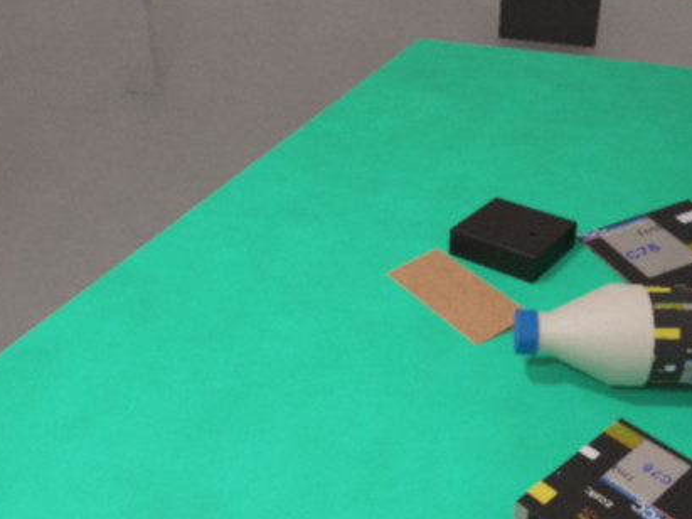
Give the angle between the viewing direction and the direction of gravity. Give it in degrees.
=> 59
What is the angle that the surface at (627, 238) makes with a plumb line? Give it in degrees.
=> 81
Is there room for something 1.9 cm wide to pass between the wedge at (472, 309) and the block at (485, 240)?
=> nope
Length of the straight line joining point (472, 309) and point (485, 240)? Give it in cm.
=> 7.3
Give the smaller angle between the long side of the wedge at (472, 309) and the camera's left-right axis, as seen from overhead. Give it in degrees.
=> 59
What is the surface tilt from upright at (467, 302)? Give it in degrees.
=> 81
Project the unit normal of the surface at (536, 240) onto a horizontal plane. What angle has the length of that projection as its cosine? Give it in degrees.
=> 90
